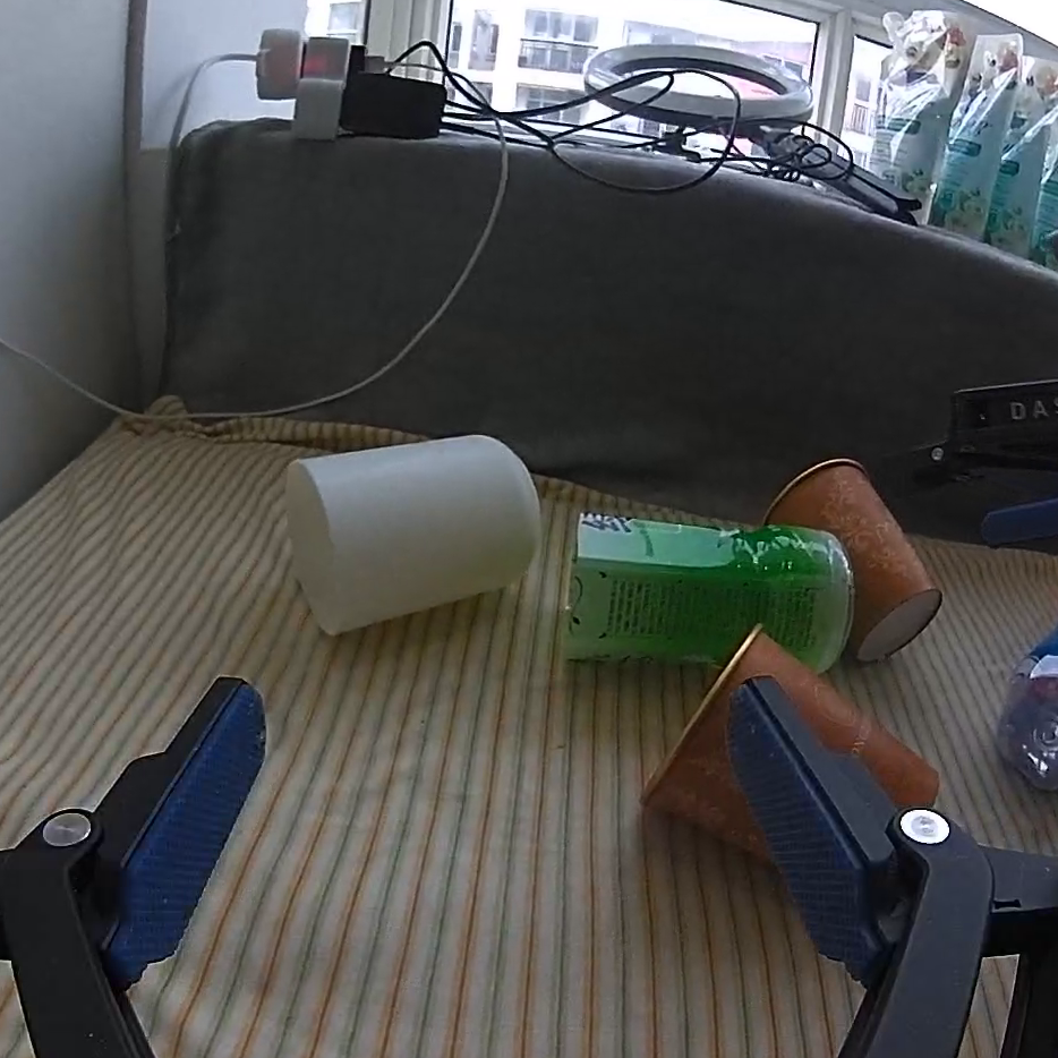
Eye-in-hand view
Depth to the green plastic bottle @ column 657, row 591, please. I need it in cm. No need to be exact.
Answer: 26 centimeters
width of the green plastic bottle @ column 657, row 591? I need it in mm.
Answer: 54 millimeters
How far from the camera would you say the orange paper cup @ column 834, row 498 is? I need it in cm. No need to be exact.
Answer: 31 centimeters
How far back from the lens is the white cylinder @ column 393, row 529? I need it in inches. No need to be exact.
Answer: 10 inches
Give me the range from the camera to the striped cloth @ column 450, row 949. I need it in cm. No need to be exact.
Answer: 17 centimeters
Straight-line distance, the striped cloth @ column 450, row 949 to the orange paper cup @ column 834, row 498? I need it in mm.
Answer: 258 millimeters
